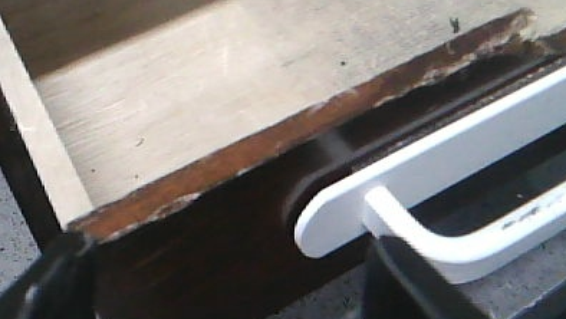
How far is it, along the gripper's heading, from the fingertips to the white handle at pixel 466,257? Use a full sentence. The approach-axis offset between the TCP and the white handle at pixel 466,257 is 2.1 inches.
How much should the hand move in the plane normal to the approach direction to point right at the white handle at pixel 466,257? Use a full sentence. The alignment correction needed for the white handle at pixel 466,257 in the tool frame is 2.4 inches to the right and 1.3 inches down.
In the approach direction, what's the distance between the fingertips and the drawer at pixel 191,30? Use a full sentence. In the gripper's forward direction, the gap from the tips to the drawer measures 8.1 inches.
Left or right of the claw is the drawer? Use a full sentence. The drawer lies to the gripper's left.
